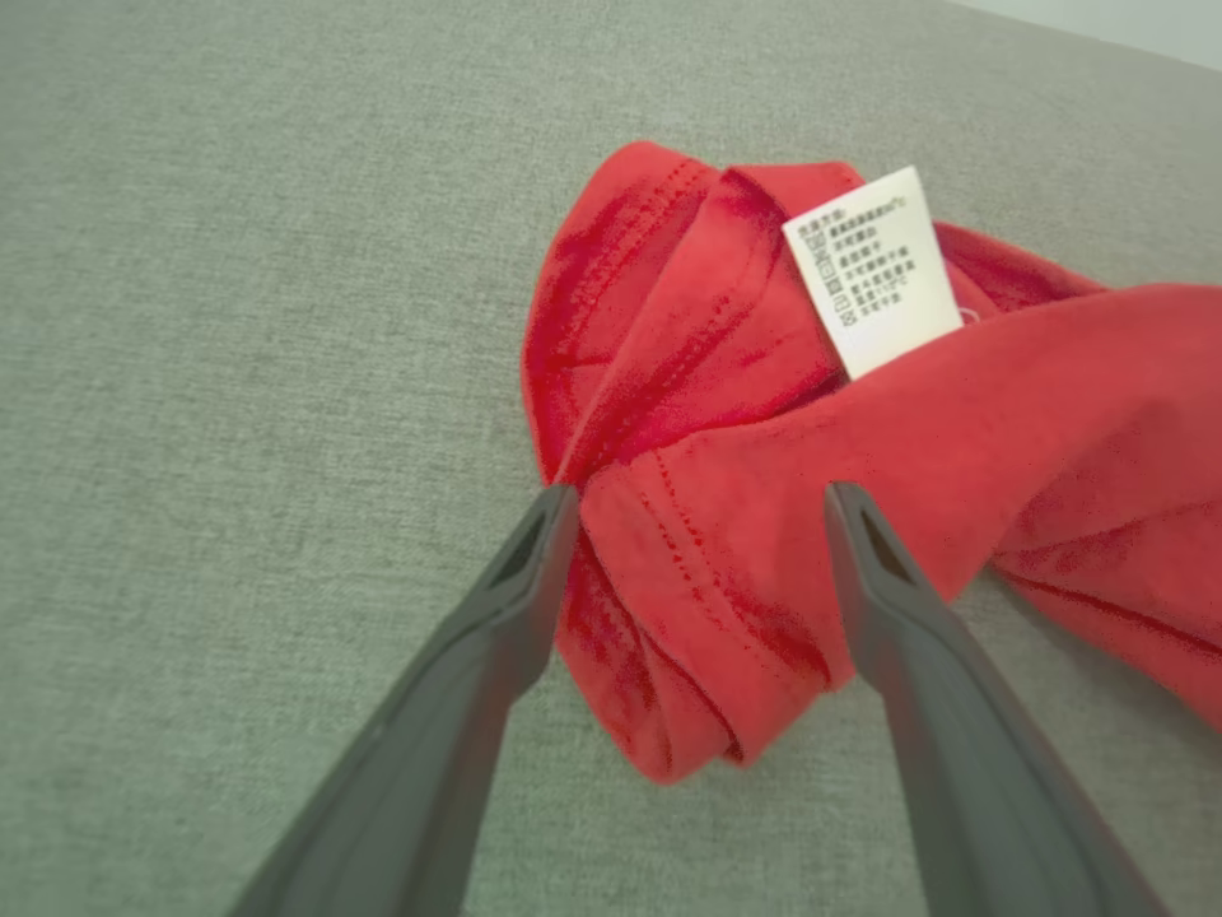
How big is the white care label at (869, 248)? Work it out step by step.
True span ~ 3.3 cm
Edge pixels: (844, 194), (916, 347)
Span in the image = sqrt((916 - 844)**2 + (347 - 194)**2) = 169 px
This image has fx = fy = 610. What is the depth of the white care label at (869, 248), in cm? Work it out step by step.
Distance = focal length * true span / span in the image = 610 * 3.3 / 169 = 11.9 cm
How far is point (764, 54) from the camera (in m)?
0.230
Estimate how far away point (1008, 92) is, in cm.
25.0
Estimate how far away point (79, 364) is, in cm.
13.1
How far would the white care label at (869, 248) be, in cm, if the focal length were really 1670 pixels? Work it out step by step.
Distance = focal length * true span / span in the image = 1670 * 3.3 / 169 = 32.6 cm
